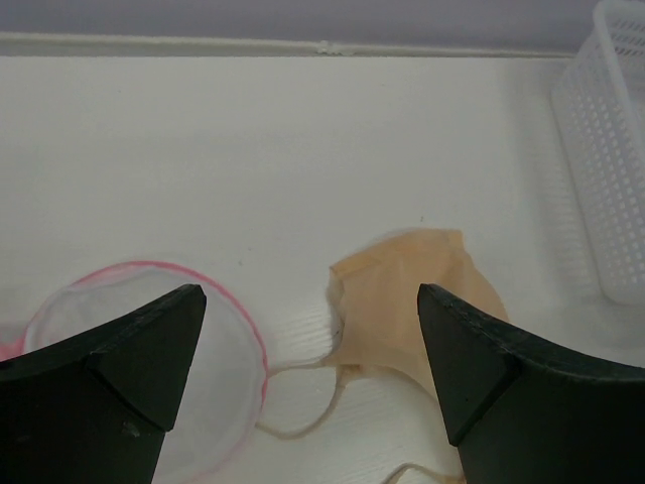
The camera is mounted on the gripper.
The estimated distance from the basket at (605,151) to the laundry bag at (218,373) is 43.5 cm.
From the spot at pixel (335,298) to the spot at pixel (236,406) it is 11.6 cm.
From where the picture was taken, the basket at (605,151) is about 40.7 cm away.
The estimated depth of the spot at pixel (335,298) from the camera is 34.1 cm.
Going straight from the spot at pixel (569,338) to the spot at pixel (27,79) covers 55.0 cm.
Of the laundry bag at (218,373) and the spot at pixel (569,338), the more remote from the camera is the spot at pixel (569,338).
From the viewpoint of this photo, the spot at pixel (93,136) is 31.8 cm away.
